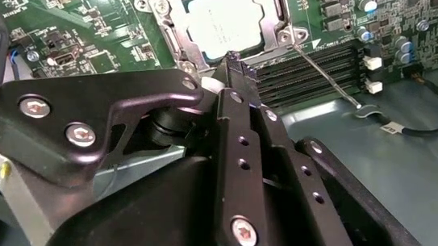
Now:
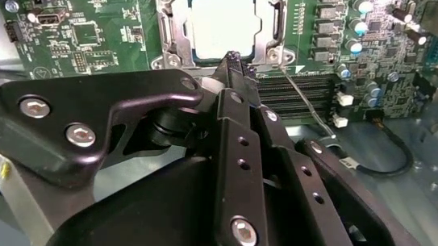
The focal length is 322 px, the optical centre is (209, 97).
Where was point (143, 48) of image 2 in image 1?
[157, 63]
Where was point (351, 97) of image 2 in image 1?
[379, 59]
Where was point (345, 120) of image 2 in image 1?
[379, 84]
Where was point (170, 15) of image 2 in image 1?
[172, 25]
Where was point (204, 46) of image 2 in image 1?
[212, 46]
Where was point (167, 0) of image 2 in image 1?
[165, 12]
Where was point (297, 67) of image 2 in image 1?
[313, 42]
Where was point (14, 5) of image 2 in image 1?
[35, 54]
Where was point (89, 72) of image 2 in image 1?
hidden
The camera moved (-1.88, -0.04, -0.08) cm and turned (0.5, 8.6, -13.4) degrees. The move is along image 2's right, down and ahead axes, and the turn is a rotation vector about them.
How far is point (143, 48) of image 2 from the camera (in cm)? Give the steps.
Match in image 1: (157, 63)
Lens distortion: small
Corrected for the turn = (157, 63) rotated by (-0.5, -8.6, 13.4) degrees = (116, 47)
Shift in x = 116 − 143 = -27 px
Pixels from centre = 116 − 209 = -93 px
Depth = (focal length × move right − pixels from centre × move ahead) / shift = (322 × (-1.88) − (-93) × (-0.08)) / (-27) = (-605.36 − 7.44) / (-27) = -612.8 / (-27) = 22.7 cm
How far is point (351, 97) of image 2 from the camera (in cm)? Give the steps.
Match in image 1: (379, 59)
Lens distortion: small
Corrected for the turn = (379, 59) rotated by (-0.5, -8.6, 13.4) degrees = (325, 97)
Shift in x = 325 − 351 = -26 px
Pixels from centre = 325 − 209 = 116 px
Depth = (focal length × move right − pixels from centre × move ahead) / shift = (322 × (-1.88) − 116 × (-0.08)) / (-26) = (-605.36 − (-9.28)) / (-26) = -596.08 / (-26) = 22.9 cm
